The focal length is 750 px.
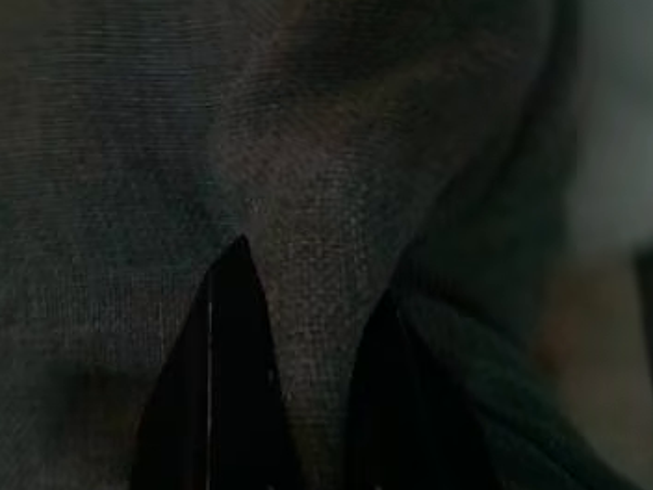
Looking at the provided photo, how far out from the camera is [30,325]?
0.121 meters

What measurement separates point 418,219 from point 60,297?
0.200 feet

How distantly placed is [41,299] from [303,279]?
0.058m

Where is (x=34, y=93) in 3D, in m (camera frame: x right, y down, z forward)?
(-0.051, -0.026, 0.124)

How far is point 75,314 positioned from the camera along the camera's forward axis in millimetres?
118

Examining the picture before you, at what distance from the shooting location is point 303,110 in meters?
0.094

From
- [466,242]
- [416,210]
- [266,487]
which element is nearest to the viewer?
[266,487]

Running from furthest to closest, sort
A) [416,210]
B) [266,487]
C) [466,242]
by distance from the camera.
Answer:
[466,242] > [416,210] > [266,487]

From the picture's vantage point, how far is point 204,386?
7.6cm

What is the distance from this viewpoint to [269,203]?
8.7cm

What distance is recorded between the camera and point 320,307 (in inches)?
3.21

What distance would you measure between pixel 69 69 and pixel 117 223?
29 millimetres

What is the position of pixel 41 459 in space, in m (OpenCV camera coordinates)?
(-0.045, 0.034, 0.118)

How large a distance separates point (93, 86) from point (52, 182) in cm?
1.8

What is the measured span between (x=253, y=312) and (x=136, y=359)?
40mm

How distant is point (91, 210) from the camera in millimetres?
118

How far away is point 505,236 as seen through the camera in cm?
13.0

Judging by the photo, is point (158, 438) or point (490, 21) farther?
point (490, 21)

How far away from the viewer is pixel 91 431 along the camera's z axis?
116 millimetres

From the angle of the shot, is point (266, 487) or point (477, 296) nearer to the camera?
point (266, 487)

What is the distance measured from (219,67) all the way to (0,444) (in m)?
0.071

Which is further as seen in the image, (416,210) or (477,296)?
(477,296)

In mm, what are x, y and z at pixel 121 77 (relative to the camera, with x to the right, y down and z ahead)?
(-33, -27, 118)
